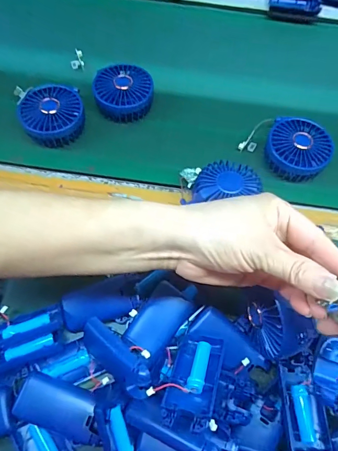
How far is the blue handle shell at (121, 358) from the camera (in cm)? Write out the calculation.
Opposite edges: (85, 324), (149, 386)
Actual size ≈ 8.7 cm
Size in the image = √((149 − 85)² + (386 − 324)²) = 89 px
Focal length ≈ 360 px
Depth = focal length × actual size ÷ size in the image = 360 × 8.7 ÷ 89 = 35.2 cm
